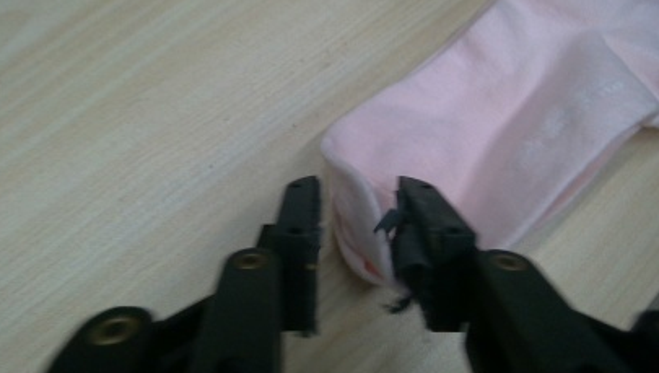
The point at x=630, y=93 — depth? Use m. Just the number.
0.120

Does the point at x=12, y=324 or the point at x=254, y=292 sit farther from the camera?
point at x=12, y=324

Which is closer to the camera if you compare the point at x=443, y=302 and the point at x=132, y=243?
point at x=443, y=302

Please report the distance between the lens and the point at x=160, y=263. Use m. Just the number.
0.117

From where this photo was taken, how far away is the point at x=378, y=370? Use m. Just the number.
0.113

